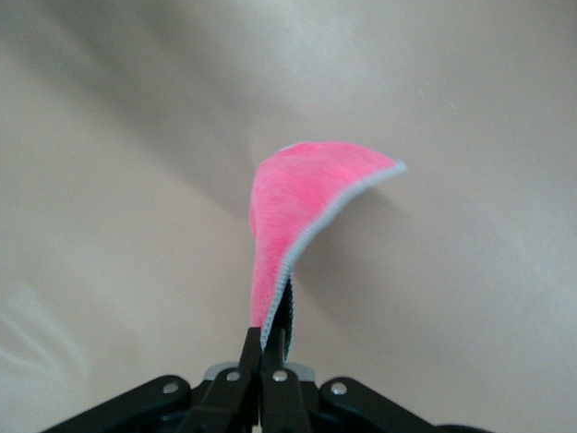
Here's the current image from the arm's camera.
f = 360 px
what depth is the towel at (304, 204) at
=> Close to 291 mm.
What's the depth of the spot at pixel (255, 162) in this frame?
=> I'd say 455 mm.
For this image, determine the depth of the spot at pixel (313, 315).
=> 492 mm or so.
the depth at the spot at pixel (52, 379)?
=> 565 mm.
Judge whether the spot at pixel (36, 256) lies more than 200 mm away from the camera.
=> Yes.
What depth would a depth sensor at the camera report for the spot at pixel (169, 211)?
=> 481 mm, roughly.
What is the distance between the camera and the spot at pixel (433, 310)?
=> 473 mm from the camera.
